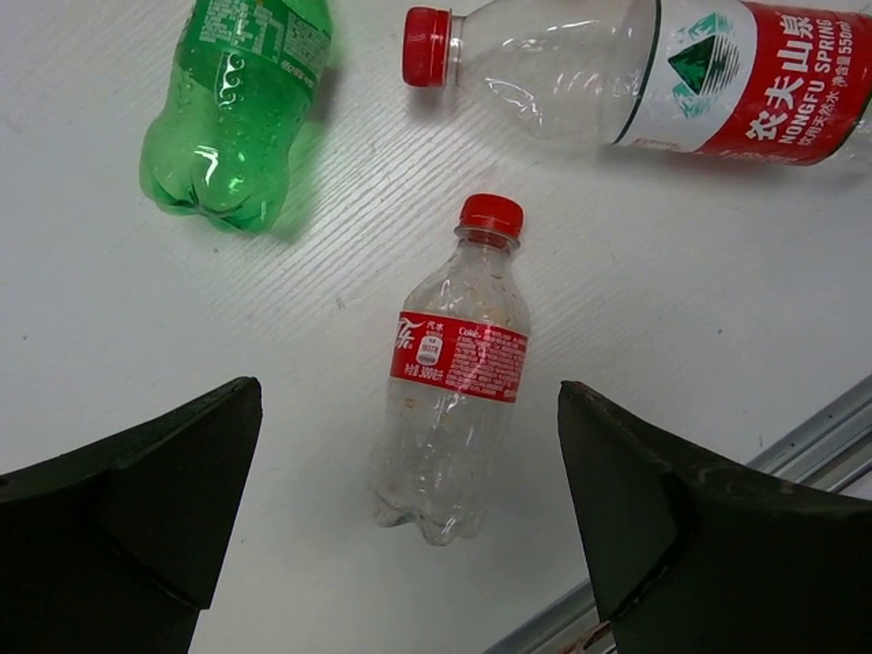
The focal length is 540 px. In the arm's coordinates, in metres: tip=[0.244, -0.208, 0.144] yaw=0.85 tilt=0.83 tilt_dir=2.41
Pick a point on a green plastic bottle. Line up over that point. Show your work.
Green plastic bottle: at (250, 60)
Spot straight below the gripper: (412, 359)
Gap right in the image ≈ -0.067 m
Gap up in the image ≈ 0.125 m
Image right, in the arm's axes = (cos(yaw), sin(yaw)) = (cos(0.85), sin(0.85)) = (0.660, 0.751)
Image up, in the arm's axes = (-sin(yaw), cos(yaw)) = (-0.751, 0.660)
Move = gap right * image right + gap up * image up = -0.067 * (0.660, 0.751) + 0.125 * (-0.751, 0.660) = (-0.138, 0.032) m
Goal = tip + move = (0.244, -0.208) + (-0.138, 0.032) = (0.106, -0.176) m
Length of the move = sqrt((-0.138)^2 + 0.032^2) = 0.142 m
Already lined up (within 0.02 m)? 0.142 >= 0.02, so no
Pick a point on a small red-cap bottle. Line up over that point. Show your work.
Small red-cap bottle: at (428, 26)
Spot straight below the gripper: (412, 359)
Gap right in the image ≈ 0.007 m
Gap up in the image ≈ 0.143 m
Image right, in the arm's axes = (cos(yaw), sin(yaw)) = (cos(0.85), sin(0.85)) = (0.660, 0.751)
Image up, in the arm's axes = (-sin(yaw), cos(yaw)) = (-0.751, 0.660)
Move = gap right * image right + gap up * image up = 0.007 * (0.660, 0.751) + 0.143 * (-0.751, 0.660) = (-0.103, 0.100) m
Goal = tip + move = (0.244, -0.208) + (-0.103, 0.100) = (0.141, -0.108) m
Length of the move = sqrt((-0.103)^2 + 0.100^2) = 0.144 m
Already lined up (within 0.02 m)? 0.144 >= 0.02, so no
